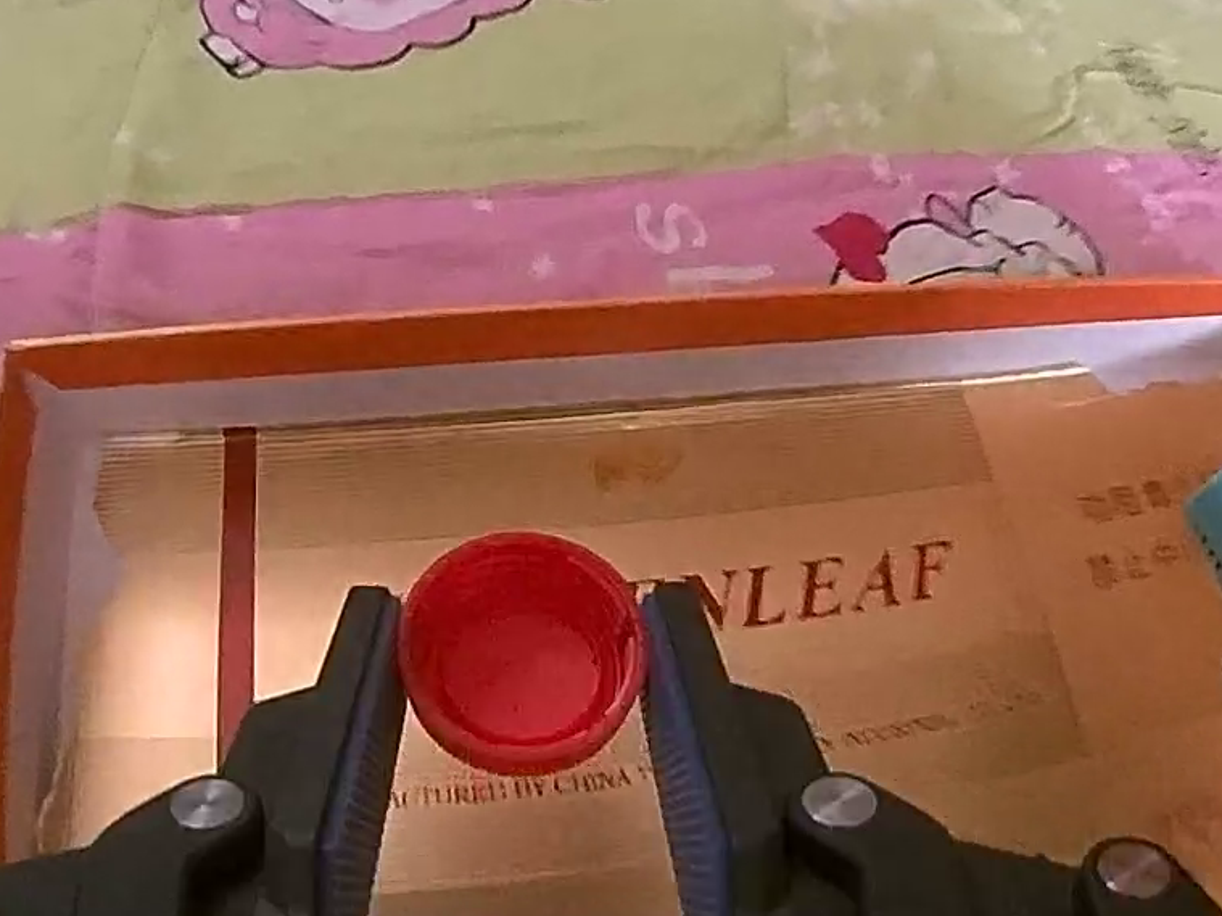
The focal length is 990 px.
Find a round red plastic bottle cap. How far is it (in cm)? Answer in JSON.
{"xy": [522, 631], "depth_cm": 12.3}
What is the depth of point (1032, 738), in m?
0.157
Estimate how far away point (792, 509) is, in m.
0.182
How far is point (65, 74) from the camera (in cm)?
24.4
